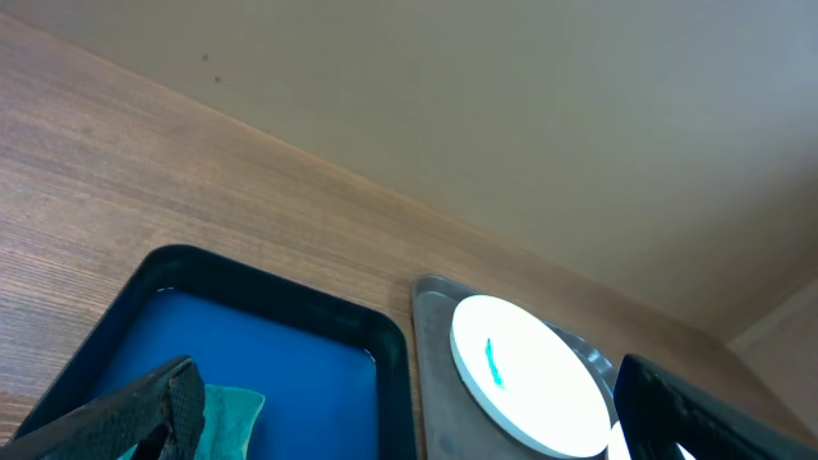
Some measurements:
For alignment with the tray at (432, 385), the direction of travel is right.
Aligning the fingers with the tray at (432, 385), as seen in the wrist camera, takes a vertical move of 0.201 m down.
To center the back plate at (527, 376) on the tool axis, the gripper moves 0.122 m to the right and 0.252 m down.
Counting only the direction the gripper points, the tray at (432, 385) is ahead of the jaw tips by 0.188 m.
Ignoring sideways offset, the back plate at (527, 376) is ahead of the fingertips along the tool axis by 0.249 m.
